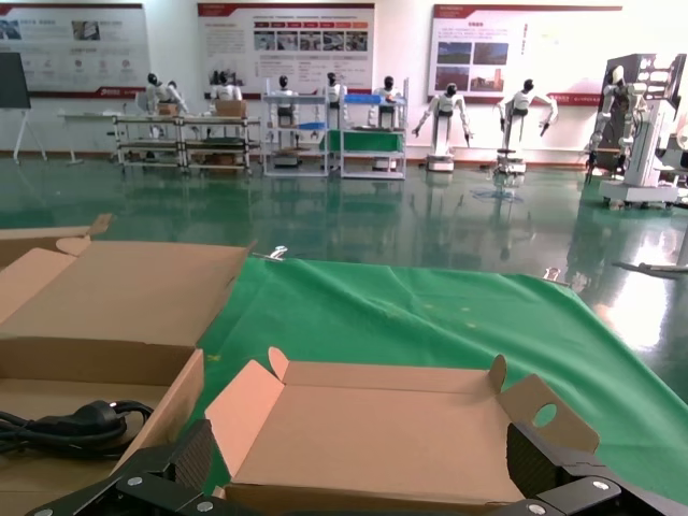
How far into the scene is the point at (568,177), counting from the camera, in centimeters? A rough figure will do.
477cm
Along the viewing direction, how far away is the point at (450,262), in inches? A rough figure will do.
104in
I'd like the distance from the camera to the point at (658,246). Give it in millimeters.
2981mm
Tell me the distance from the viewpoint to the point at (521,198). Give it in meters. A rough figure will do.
3.90m
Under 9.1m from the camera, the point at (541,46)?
yes
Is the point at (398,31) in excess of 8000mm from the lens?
no
